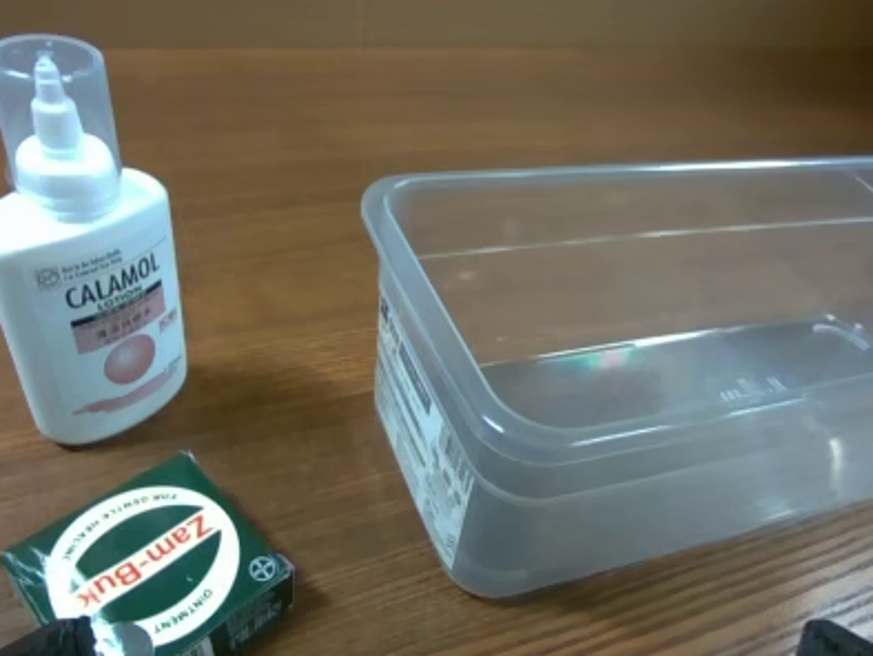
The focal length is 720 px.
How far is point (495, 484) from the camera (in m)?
0.200
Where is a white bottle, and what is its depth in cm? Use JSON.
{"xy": [76, 253], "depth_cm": 21.7}
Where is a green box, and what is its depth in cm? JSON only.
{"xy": [153, 564], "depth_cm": 21.5}
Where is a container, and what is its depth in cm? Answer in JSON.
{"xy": [705, 346], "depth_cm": 37.8}
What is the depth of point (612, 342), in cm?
36.3
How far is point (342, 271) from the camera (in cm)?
37.6
